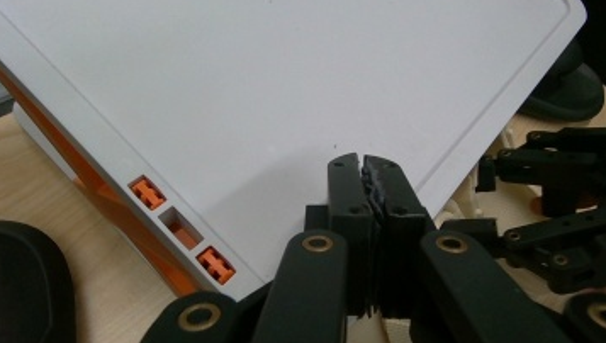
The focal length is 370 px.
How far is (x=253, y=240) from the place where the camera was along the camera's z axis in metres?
0.10

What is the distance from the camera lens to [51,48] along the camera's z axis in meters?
0.12

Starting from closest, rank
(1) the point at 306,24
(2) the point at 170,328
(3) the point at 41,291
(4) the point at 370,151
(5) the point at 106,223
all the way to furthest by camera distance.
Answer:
(2) the point at 170,328 < (4) the point at 370,151 < (1) the point at 306,24 < (3) the point at 41,291 < (5) the point at 106,223

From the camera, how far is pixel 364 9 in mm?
158

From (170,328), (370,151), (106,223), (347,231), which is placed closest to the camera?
(170,328)

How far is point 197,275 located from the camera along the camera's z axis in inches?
3.82

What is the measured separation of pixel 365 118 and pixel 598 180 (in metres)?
0.15

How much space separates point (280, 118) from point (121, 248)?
0.19 metres

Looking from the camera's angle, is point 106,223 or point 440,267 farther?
point 106,223

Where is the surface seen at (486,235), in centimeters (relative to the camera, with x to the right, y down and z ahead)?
(9.2, 3.2, 17.7)

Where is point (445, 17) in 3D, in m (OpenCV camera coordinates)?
(0.066, -0.071, 0.167)

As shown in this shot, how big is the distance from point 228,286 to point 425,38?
0.13 m

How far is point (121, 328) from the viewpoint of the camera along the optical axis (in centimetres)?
23.2

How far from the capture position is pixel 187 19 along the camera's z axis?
135 millimetres

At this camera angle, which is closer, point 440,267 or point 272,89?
point 440,267

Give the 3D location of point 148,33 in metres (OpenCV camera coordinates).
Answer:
(-0.052, -0.047, 0.128)

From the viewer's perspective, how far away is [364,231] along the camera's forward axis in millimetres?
76

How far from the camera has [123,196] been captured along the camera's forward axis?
10.1 cm

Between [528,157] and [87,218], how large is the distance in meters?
0.29

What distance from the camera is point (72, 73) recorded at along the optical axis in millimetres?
114

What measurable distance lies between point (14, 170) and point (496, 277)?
0.32m

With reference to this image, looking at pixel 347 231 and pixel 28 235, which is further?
pixel 28 235

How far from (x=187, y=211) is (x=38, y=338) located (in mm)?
170
